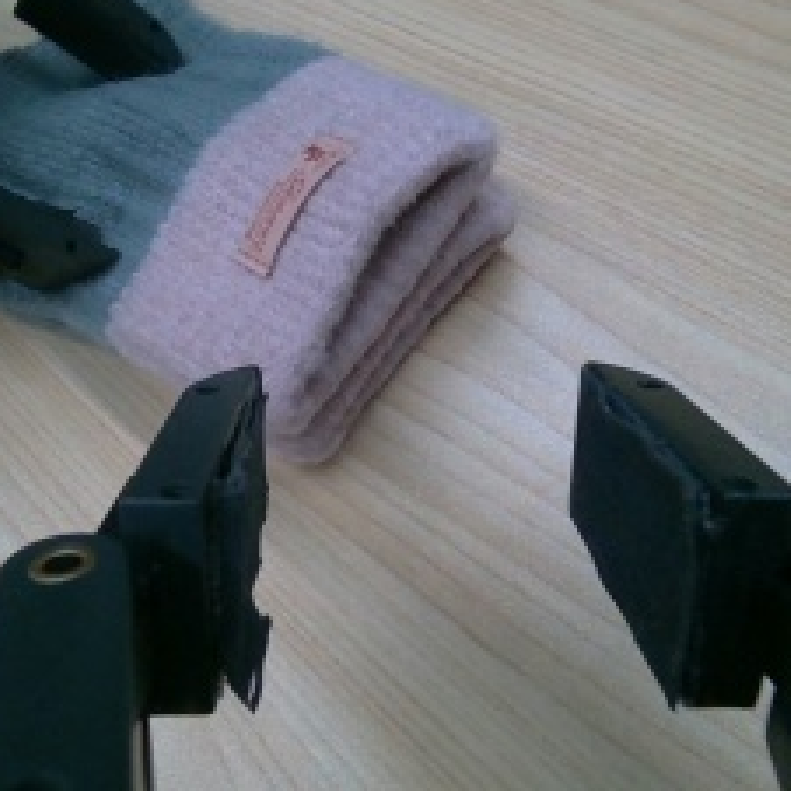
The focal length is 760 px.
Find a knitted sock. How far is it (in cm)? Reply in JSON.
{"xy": [278, 176], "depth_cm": 15.2}
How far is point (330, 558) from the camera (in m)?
0.16
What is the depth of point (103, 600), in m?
0.06
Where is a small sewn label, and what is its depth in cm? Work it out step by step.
Pixel: (327, 152)
Endpoints: (249, 264), (332, 138)
Size in pixels = √((332 - 249)² + (264 - 138)²) = 151 px
Real size ≈ 3.0 cm
Distance from the camera = focal length × real size / size in pixels = 760 × 3.0 / 151 = 15.1 cm
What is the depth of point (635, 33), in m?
0.21
